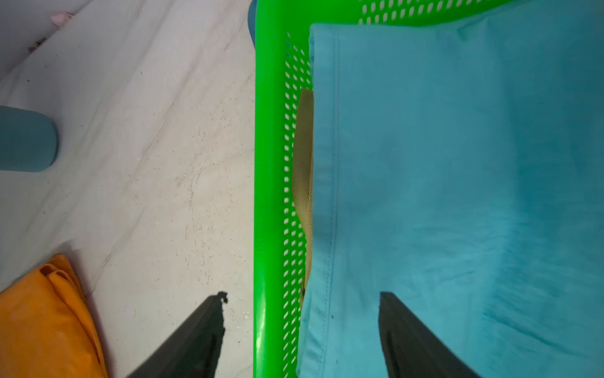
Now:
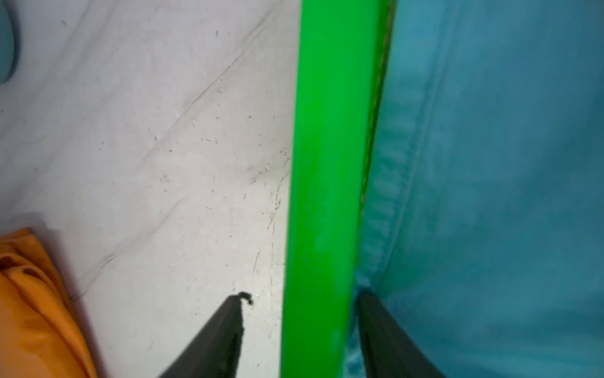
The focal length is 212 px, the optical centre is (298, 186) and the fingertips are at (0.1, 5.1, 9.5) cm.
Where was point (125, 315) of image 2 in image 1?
[118, 296]
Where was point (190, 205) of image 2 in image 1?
[150, 208]
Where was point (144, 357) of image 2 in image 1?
[131, 324]
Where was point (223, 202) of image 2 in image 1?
[166, 201]
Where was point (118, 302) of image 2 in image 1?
[114, 288]
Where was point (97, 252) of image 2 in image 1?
[100, 257]
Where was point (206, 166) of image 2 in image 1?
[155, 184]
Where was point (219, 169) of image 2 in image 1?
[162, 183]
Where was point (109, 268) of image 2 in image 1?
[108, 265]
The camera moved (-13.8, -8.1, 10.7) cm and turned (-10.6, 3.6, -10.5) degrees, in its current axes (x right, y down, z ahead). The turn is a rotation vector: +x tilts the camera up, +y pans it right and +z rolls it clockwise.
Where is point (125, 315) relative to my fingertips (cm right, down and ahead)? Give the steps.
In image 1: (118, 296)
Lens distortion: small
With the camera's turn undone = (118, 296) rotated by (10.6, -3.6, 10.5) degrees = (92, 221)
Parallax in y = 221 - 315 = -94 px
Pixels from centre = 221 - 186 = 35 px
Depth = (focal length * move down - pixels from centre * move ahead) / parallax = (212 * (-8.1) - 35 * 10.7) / (-94) = (-1717.2 - 374.5) / (-94) = -2091.7 / (-94) = 22.3 cm
Right of the camera ≈ -18.4 cm
Down from the camera ≈ 12.7 cm
Offset = (right, down, depth) - fingertips = (-18.4, 12.7, 22.3) - (0.1, 5.1, 9.5) = (-18.5, 7.6, 12.8) cm
Is that point where the fingertips would close? no
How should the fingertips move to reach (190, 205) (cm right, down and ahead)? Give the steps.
In image 1: (150, 208)
Lens distortion: small
With the camera's turn undone = (150, 208) rotated by (10.6, -3.6, 10.5) degrees = (130, 139)
Parallax in y = 139 - 205 = -66 px
Pixels from centre = 139 - 186 = -47 px
Depth = (focal length * move down - pixels from centre * move ahead) / parallax = (212 * (-8.1) - (-47) * 10.7) / (-66) = (-1717.2 - (-502.9)) / (-66) = -1214.3 / (-66) = 18.4 cm
Right of the camera ≈ -9.4 cm
Down from the camera ≈ 1.5 cm
Offset = (right, down, depth) - fingertips = (-9.4, 1.5, 18.4) - (0.1, 5.1, 9.5) = (-9.5, -3.6, 8.9) cm
Is that point where the fingertips would close? no
